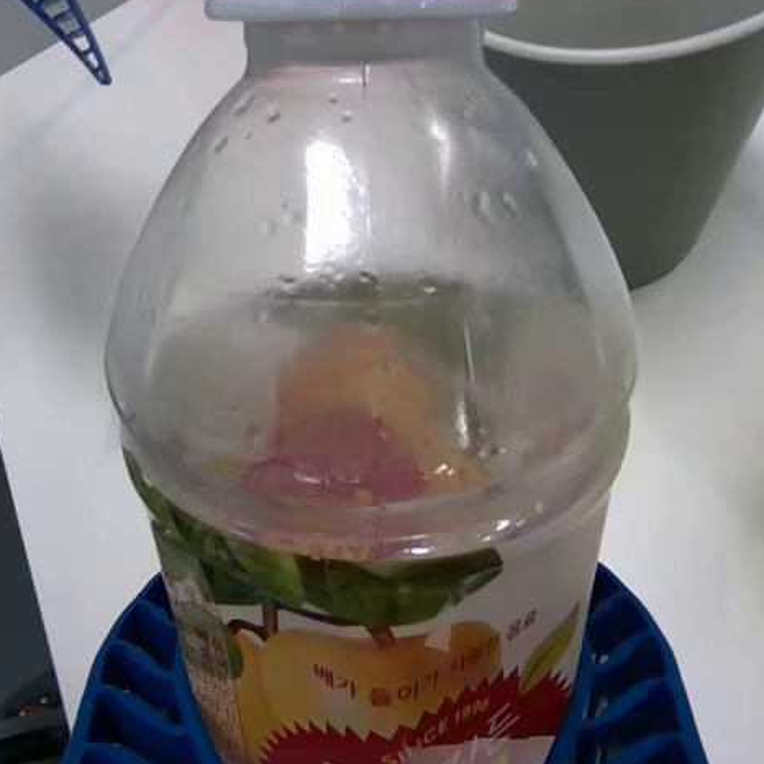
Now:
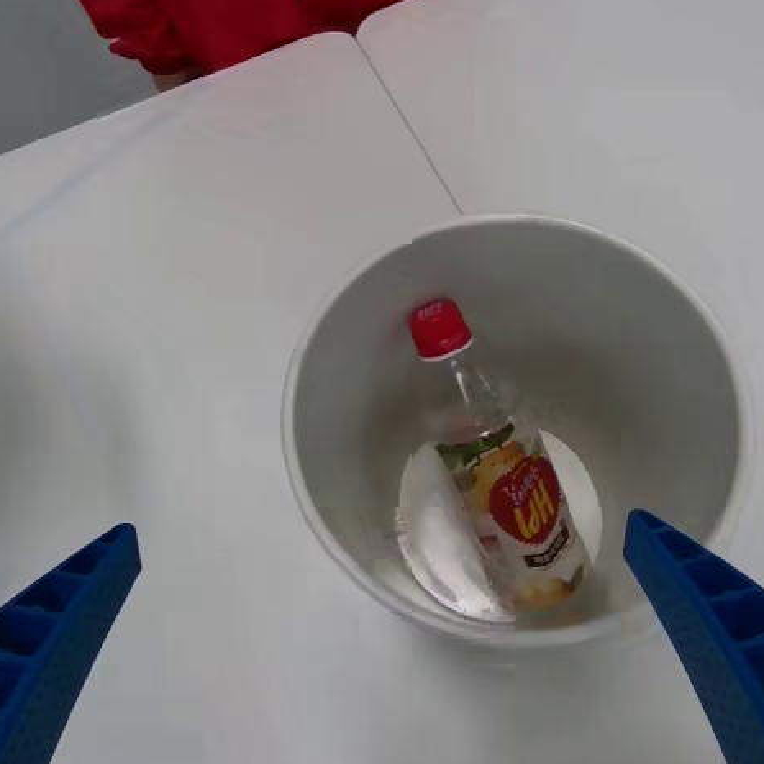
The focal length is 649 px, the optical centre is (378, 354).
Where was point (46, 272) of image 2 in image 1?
[106, 131]
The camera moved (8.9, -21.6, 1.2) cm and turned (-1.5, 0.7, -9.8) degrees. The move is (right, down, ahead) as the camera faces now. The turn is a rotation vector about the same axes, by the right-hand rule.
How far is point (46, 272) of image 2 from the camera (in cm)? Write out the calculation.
Same point in image 1: (106, 131)
Lens distortion: small
With the camera's turn undone = (106, 131) rotated by (1.5, -0.7, 9.8) degrees = (138, 66)
Disparity in y = 66 - 272 = -206 px
Pixels from centre = 66 - 354 = -288 px
Depth = (focal length · move down - pixels from centre · move ahead) / disparity = (649 · (-21.6) - (-288) · 1.2) / (-206) = (-14018.4 - (-345.6)) / (-206) = -13672.8 / (-206) = 66.4 cm
